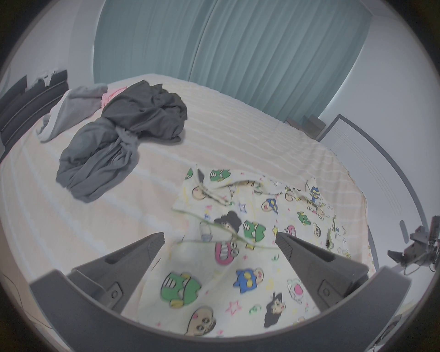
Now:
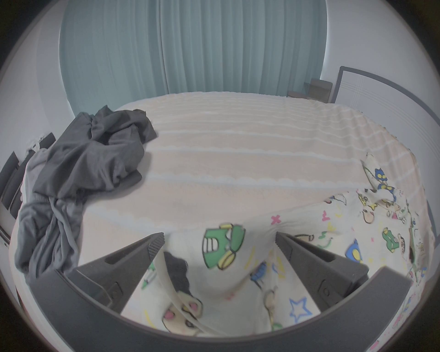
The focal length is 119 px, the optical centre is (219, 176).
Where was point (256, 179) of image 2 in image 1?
[237, 160]
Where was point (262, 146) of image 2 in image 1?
[245, 148]
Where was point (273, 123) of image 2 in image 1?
[258, 139]
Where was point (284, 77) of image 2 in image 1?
[289, 105]
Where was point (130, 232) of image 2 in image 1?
[176, 161]
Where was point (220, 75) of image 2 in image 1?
[237, 83]
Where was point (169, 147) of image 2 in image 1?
[195, 130]
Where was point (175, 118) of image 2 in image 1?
[197, 110]
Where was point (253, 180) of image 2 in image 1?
[235, 160]
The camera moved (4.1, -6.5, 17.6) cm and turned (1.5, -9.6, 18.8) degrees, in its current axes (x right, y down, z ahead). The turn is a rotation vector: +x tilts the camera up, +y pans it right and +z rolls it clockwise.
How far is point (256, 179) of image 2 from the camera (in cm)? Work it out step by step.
Same point in image 1: (237, 160)
Lens distortion: small
Corrected for the turn = (237, 160) rotated by (-1.5, 9.6, -18.8) degrees = (252, 154)
Disparity in y = 154 − 179 = -25 px
Pixels from centre = 154 − 176 = -22 px
Depth = (focal length × move down − pixels from centre × move ahead) / disparity = (119 × (-6.5) − (-22) × 17.6) / (-25) = (-773.5 − (-387.2)) / (-25) = -386.3 / (-25) = 15.5 cm
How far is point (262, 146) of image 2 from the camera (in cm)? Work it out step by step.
Same point in image 1: (245, 148)
Lens distortion: small
Corrected for the turn = (245, 148) rotated by (-1.5, 9.6, -18.8) degrees = (256, 140)
Disparity in x = 256 − 262 = -6 px, too small to triangulate
Estimated depth ≈ 22.4 cm
